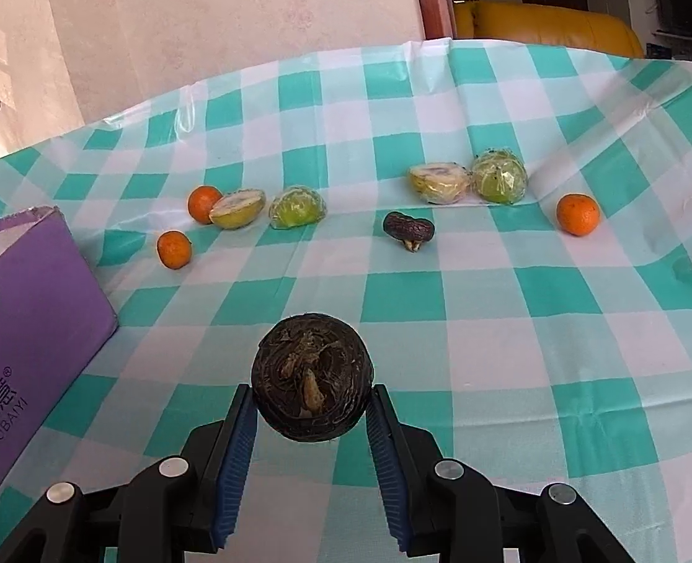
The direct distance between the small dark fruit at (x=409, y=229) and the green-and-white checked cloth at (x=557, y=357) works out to 15.1 cm.
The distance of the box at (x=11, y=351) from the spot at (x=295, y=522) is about 21.8 cm.
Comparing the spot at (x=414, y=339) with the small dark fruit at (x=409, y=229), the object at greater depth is the small dark fruit at (x=409, y=229).
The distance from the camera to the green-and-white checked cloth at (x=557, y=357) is 20.0 cm.
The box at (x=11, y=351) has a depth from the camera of 18.2 cm.
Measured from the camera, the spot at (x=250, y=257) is 34.9 cm away.
